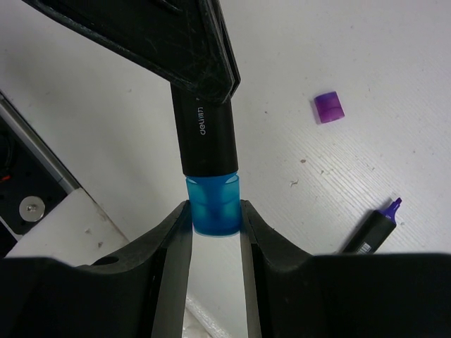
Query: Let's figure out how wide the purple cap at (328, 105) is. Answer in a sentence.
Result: I'd estimate 25 millimeters.
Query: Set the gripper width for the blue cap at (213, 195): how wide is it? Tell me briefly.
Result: Approximately 24 millimeters.
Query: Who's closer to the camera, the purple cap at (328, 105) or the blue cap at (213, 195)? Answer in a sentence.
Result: I'd say the blue cap.
